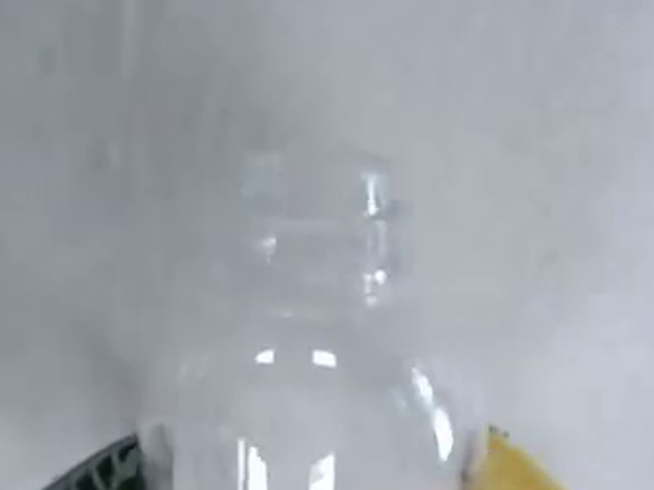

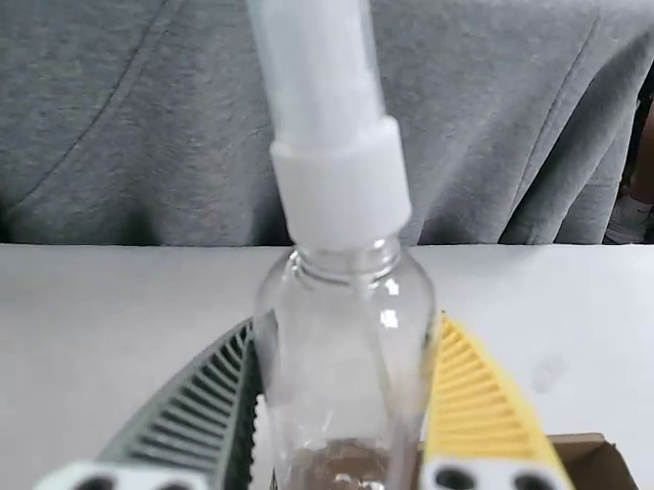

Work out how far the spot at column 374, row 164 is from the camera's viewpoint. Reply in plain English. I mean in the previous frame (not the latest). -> Estimated at 12.4cm.
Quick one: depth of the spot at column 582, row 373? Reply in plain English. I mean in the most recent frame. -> Approximately 29.6cm.
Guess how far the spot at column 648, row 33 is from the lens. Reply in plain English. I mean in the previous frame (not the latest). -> Depth: 12.6cm.
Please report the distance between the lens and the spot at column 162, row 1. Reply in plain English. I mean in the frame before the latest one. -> It's 11.2cm away.
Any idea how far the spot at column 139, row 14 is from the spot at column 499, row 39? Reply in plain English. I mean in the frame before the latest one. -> 4.9cm
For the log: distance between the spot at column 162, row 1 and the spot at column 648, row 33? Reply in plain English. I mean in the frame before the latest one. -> Straight line: 6.7cm.
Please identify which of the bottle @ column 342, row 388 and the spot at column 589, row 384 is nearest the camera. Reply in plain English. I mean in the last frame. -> The bottle @ column 342, row 388 is closer.
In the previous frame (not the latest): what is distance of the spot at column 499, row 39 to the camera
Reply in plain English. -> I'd estimate 12.3cm.
